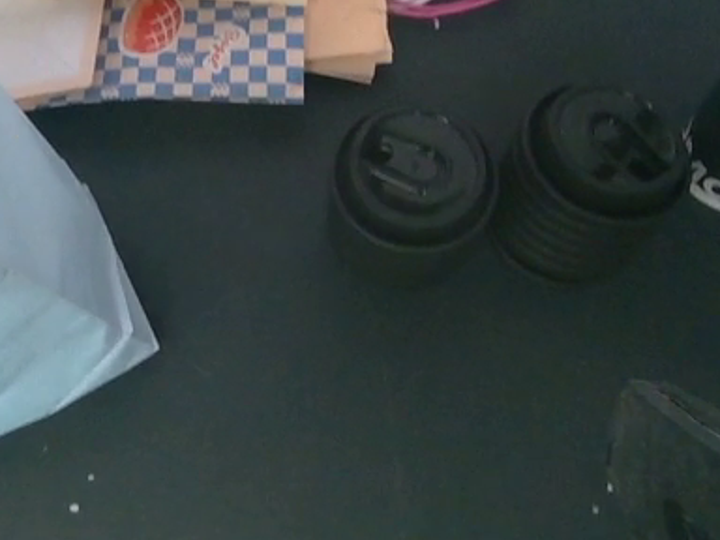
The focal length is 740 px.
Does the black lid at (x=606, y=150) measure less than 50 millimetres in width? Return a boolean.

False

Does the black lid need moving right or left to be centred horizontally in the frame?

Left.

